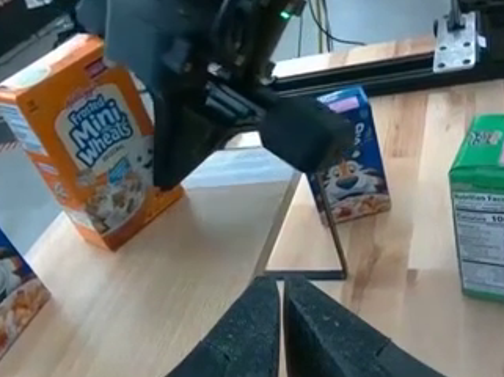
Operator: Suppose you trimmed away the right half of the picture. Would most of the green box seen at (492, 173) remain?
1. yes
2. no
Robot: 2
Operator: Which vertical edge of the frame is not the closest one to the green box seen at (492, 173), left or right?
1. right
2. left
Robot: 2
